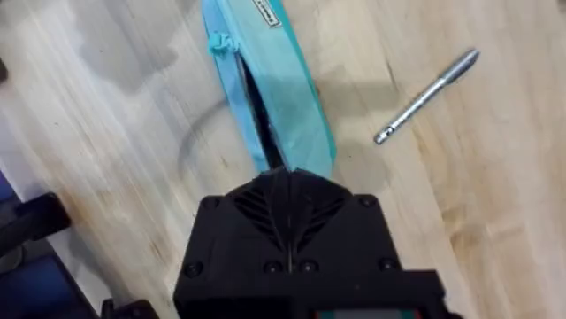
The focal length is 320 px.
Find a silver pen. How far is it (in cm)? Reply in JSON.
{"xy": [427, 96], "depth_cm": 35.3}
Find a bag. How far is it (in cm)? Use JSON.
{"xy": [283, 97], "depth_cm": 27.6}
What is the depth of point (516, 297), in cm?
42.3
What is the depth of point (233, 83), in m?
0.287
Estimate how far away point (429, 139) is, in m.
0.373
